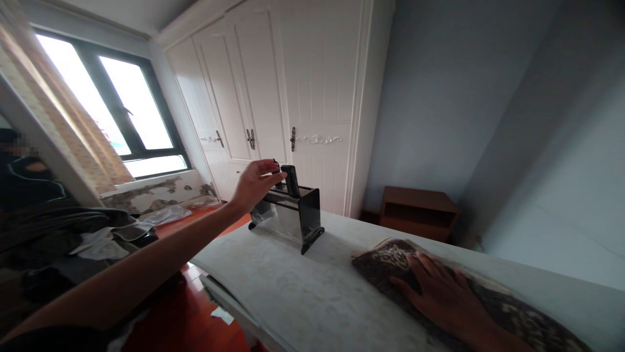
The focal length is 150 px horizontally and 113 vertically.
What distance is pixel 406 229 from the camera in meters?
1.253

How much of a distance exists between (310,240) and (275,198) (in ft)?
0.593

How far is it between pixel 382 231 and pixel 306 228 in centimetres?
26.8

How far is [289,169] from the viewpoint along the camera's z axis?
0.319 meters

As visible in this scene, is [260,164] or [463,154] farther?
[463,154]

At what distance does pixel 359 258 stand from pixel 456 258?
0.239 metres

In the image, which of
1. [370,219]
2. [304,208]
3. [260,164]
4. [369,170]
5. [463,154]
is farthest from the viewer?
[370,219]

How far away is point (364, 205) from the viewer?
1.658 meters

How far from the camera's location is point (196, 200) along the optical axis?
7.083 feet

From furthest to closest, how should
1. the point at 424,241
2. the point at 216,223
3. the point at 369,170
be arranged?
1. the point at 369,170
2. the point at 424,241
3. the point at 216,223

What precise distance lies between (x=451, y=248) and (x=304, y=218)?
408mm

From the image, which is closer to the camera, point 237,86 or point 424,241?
point 424,241

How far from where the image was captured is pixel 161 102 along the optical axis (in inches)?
65.45

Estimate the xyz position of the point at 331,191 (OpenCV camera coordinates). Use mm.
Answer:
(157, 139, 1107)

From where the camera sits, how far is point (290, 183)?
337mm

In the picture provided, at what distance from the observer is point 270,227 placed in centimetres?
46.6

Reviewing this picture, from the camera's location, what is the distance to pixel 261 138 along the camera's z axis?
4.004 feet

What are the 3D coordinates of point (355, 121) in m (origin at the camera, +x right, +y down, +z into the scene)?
(0.250, -0.404, 0.841)

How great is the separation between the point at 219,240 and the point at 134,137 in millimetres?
2100

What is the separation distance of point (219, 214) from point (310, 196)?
0.204 meters

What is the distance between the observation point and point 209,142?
1652 millimetres

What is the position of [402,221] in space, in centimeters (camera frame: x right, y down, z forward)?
(75.6, 48.8, 123.8)

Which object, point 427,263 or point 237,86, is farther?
point 237,86
